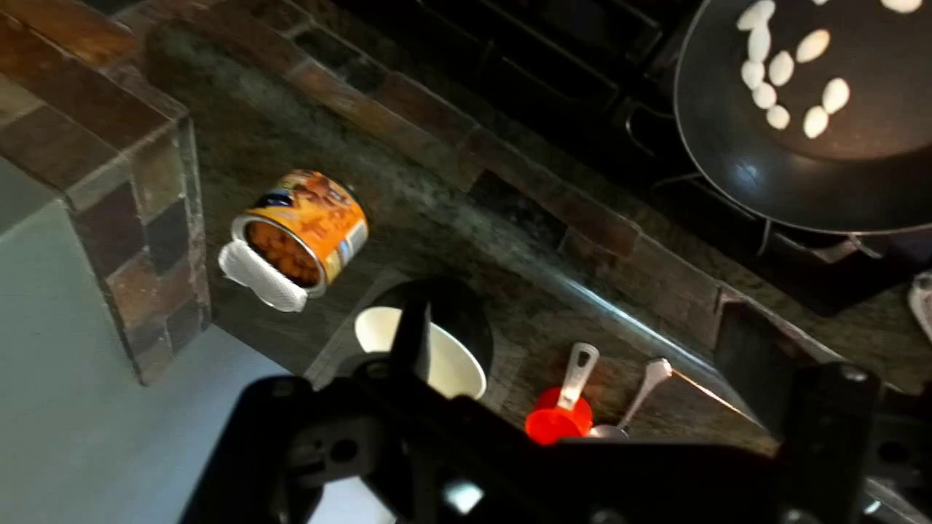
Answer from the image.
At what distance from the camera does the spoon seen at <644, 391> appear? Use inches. 17.0 in
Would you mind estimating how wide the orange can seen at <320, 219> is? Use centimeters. 7.9 cm
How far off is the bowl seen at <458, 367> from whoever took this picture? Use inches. 16.8 in
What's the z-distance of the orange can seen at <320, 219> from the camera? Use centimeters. 39.5 cm
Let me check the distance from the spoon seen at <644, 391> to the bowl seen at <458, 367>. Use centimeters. 15.1 cm
